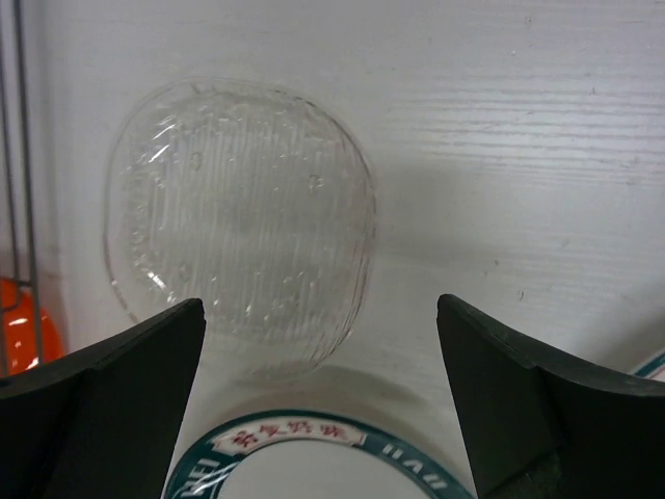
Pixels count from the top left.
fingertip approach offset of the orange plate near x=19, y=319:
4cm.
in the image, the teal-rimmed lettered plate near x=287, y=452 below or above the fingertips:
Below.
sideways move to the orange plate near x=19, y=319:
Left: 17cm.
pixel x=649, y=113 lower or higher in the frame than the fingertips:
Higher.
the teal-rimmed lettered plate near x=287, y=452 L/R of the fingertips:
Left.
